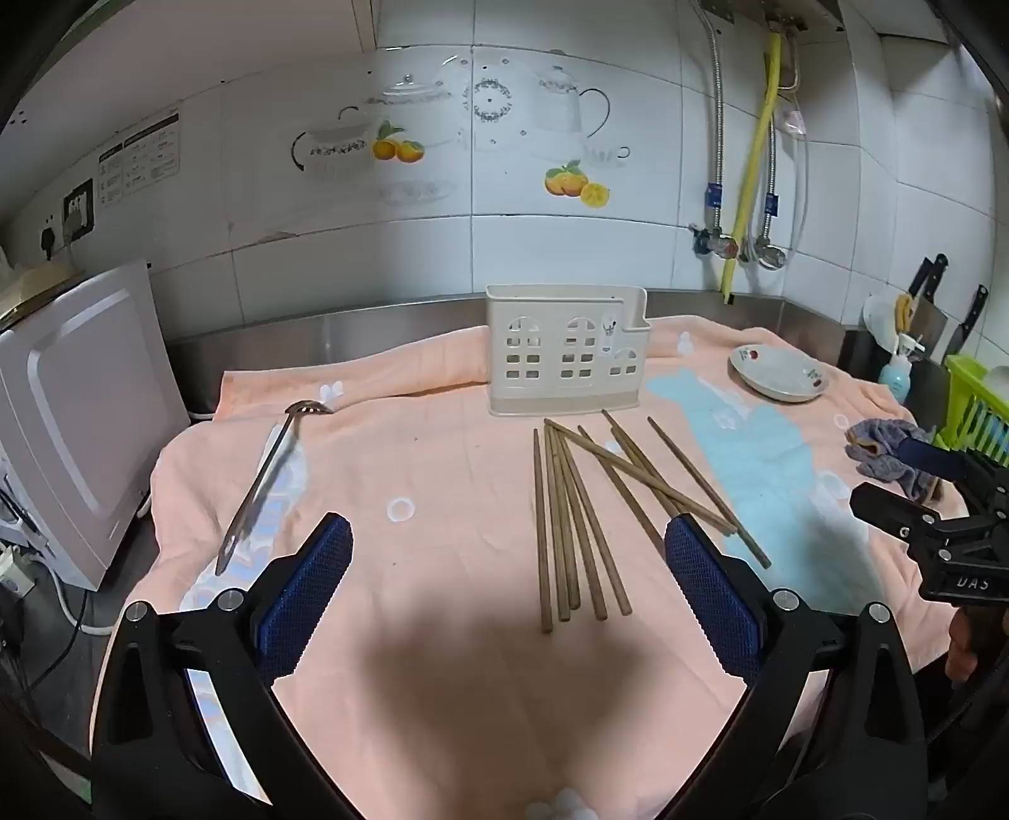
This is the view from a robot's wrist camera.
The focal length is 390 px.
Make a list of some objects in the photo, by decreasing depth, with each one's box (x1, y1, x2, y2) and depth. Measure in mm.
- white plate: [730, 344, 829, 403]; 546 mm
- yellow hose: [721, 32, 781, 303]; 504 mm
- white plastic basket: [486, 285, 650, 415]; 420 mm
- wooden chopstick: [602, 410, 681, 518]; 390 mm
- wooden chopstick: [557, 436, 607, 621]; 375 mm
- wooden chopstick: [545, 419, 737, 535]; 319 mm
- wooden chopstick: [552, 434, 581, 610]; 270 mm
- metal ladle: [215, 400, 334, 576]; 266 mm
- wooden chopstick: [570, 458, 633, 616]; 238 mm

